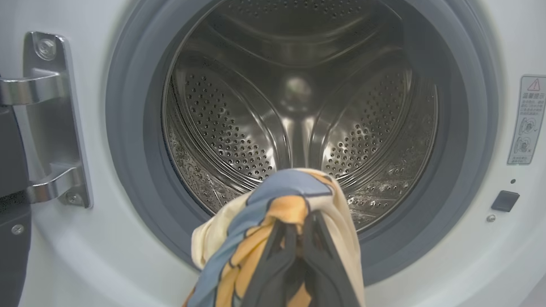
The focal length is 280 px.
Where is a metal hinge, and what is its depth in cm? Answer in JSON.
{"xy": [41, 92], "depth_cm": 17.4}
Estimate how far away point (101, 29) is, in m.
0.18
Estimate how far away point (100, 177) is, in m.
0.23
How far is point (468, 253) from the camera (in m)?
0.30
